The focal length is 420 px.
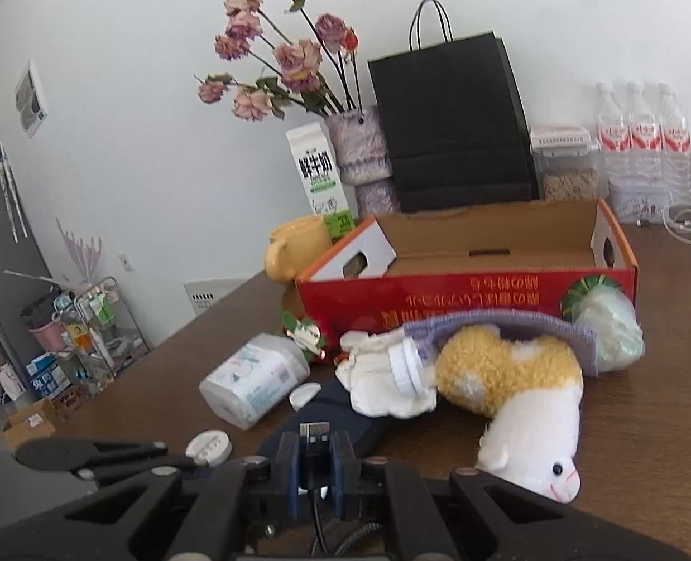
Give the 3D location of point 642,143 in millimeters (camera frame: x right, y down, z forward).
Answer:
(504, -255, 547)

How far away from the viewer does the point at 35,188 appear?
1.912 meters

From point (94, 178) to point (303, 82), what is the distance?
1293mm

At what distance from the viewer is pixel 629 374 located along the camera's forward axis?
0.266m

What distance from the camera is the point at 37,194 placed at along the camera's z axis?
192.7 cm

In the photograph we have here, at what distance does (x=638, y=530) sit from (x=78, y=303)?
1.999 m

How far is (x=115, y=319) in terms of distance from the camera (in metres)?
1.654

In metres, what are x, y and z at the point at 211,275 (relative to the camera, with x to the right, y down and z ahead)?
(-0.459, -0.023, 1.378)

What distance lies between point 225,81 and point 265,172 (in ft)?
1.042

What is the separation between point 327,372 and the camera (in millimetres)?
382

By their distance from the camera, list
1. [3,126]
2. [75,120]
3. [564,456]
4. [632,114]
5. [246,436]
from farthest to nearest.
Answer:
[3,126] → [75,120] → [632,114] → [246,436] → [564,456]

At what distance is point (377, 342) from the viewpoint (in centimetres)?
33.4

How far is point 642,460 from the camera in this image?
19.3cm

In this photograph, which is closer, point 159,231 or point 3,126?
point 159,231

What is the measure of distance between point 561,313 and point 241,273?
110.4 centimetres

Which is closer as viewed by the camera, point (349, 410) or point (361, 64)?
point (349, 410)

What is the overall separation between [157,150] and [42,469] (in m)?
1.313

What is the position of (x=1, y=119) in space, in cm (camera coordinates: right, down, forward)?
(-211.4, -114.9, 181.6)

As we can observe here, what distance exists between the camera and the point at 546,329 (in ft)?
0.798

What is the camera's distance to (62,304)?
1800 millimetres

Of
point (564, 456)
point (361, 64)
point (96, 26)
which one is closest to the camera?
point (564, 456)

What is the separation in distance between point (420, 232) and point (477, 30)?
443mm

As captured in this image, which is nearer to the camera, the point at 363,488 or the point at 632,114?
the point at 363,488
